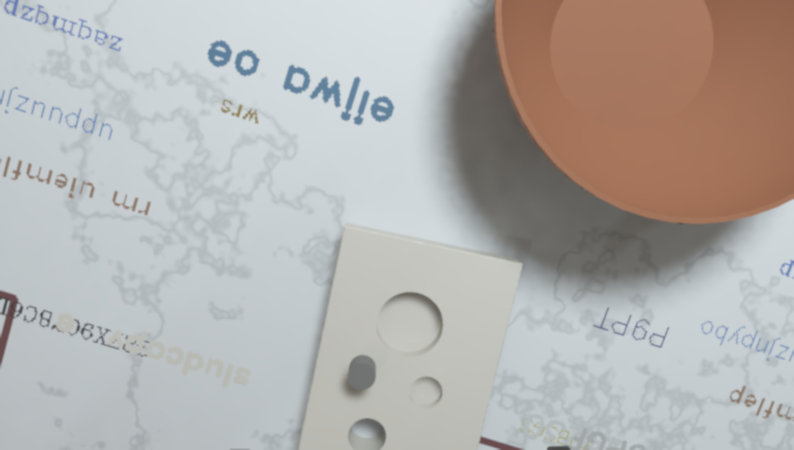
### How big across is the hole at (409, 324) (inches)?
1.2

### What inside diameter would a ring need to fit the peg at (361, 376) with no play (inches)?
0.5

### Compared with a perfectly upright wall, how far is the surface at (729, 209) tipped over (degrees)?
10

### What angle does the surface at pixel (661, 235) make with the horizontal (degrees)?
0

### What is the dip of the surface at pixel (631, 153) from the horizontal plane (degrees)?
48

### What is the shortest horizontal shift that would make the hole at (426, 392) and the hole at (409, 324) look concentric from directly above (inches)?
1.3

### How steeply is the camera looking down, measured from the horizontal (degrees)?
83

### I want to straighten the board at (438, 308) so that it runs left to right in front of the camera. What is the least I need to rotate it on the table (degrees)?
78

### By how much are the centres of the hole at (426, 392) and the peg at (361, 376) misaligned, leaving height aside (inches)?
1.2

